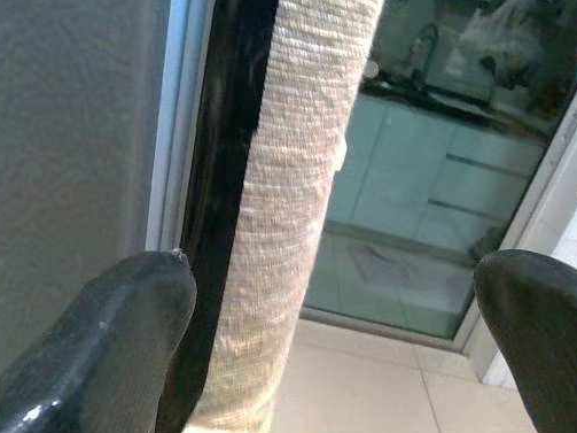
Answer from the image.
**Question:** what depth is the beige cloth at (288,232) at
**Answer:** 10.2 centimetres.

**Question:** what depth is the point at (509,257) at
**Answer:** 9.1 centimetres.

**Question:** what depth is the point at (4,2) at
**Answer:** 9.5 centimetres.

**Question:** what depth is the point at (249,317) at
**Answer:** 10.8 centimetres.

**Question:** what depth is the point at (204,392) at
**Answer:** 11.8 centimetres.

**Question:** what depth is the point at (161,66) at
**Answer:** 9.5 centimetres.

**Question:** Depth to the point at (96,250), please.
**Answer:** 10.9 centimetres.

